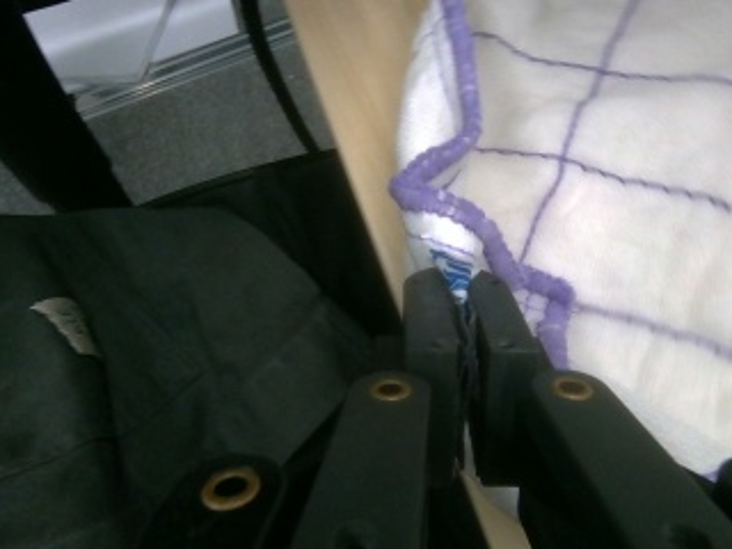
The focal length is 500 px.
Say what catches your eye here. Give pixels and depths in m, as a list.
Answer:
- cloth [662, 241]: 0.130 m

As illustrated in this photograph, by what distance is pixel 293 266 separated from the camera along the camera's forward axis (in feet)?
0.860

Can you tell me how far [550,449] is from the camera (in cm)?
6.1

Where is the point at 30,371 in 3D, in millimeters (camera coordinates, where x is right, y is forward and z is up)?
(-140, 218, -41)

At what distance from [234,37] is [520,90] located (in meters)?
1.341

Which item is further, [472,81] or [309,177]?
[309,177]

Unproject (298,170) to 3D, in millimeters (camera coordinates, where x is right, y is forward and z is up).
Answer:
(-41, 309, 64)

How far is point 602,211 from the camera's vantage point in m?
0.137

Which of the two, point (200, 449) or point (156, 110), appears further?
point (156, 110)

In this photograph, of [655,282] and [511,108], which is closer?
[655,282]

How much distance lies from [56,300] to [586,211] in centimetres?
23.8

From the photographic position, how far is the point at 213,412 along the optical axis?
0.766 feet

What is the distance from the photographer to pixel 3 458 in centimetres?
19.5

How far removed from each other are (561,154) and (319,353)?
0.143 meters

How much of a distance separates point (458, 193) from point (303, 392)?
12.6 centimetres

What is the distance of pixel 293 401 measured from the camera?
0.754ft

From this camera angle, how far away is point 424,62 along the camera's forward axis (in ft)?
0.548

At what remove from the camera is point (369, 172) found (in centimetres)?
16.7
